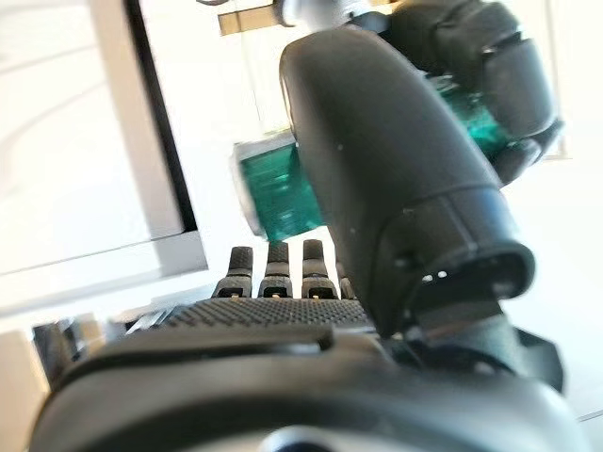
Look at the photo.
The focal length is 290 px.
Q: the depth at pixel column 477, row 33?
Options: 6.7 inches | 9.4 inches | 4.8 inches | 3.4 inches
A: 4.8 inches
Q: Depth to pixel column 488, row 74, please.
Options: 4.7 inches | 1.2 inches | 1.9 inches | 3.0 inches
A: 4.7 inches
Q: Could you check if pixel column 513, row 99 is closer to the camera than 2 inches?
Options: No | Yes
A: No
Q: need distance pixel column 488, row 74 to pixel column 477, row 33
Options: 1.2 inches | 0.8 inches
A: 0.8 inches
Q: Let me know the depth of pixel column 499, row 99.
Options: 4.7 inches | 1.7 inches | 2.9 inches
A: 4.7 inches
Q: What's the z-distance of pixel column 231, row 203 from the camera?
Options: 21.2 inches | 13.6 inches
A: 13.6 inches
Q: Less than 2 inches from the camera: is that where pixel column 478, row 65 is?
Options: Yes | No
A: No
